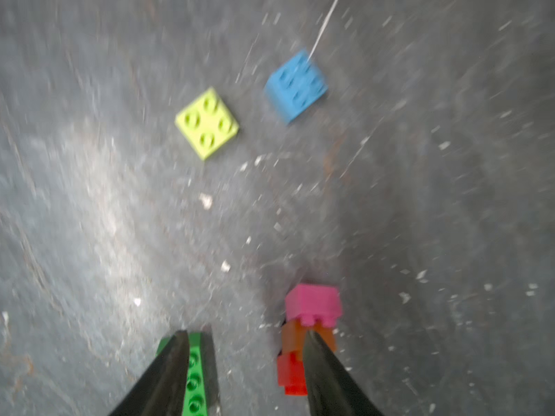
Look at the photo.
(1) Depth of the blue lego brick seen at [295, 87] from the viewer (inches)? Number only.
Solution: 6.6
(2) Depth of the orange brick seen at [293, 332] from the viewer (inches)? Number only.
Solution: 6.7
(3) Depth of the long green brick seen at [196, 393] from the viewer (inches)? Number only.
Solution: 6.7
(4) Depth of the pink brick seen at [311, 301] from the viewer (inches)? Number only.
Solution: 6.6
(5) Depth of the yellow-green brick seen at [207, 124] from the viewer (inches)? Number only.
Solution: 6.3
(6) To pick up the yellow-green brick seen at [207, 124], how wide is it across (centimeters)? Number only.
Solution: 3.4
